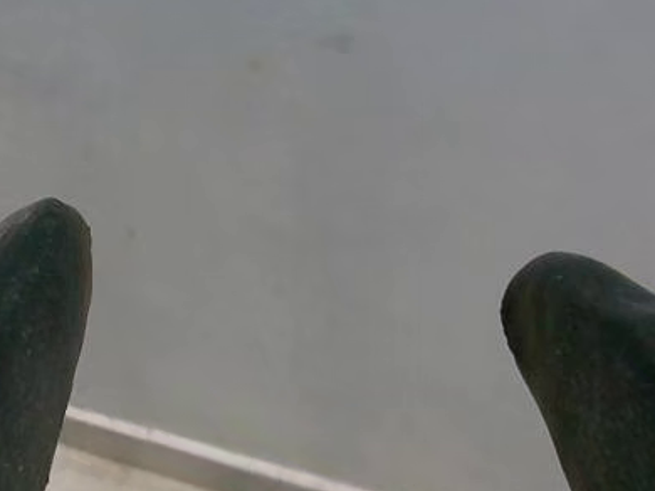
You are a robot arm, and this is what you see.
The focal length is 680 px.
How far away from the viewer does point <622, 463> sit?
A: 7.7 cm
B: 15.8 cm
A
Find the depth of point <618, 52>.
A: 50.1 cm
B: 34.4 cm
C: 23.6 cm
A
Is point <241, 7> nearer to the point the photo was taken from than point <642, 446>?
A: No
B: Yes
A
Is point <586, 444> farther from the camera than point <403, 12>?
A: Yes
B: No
B
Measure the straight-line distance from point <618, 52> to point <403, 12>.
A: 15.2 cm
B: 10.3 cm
A
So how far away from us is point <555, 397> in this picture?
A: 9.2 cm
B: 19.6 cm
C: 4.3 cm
A
